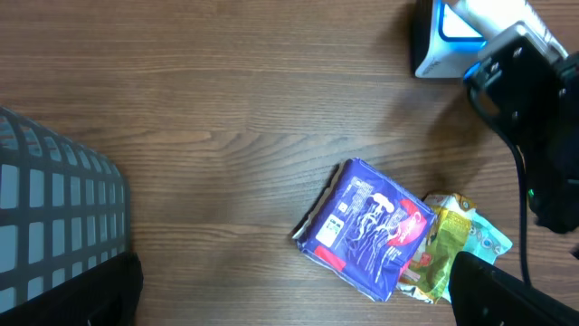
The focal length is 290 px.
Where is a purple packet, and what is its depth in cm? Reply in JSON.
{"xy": [360, 234], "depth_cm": 33.9}
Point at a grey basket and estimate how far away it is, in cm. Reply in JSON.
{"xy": [65, 227], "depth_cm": 22.7}
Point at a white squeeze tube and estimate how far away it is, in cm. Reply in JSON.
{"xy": [491, 14], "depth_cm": 23.7}
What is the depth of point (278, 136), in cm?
40.7
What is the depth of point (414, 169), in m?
0.414
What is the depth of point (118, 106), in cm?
39.8
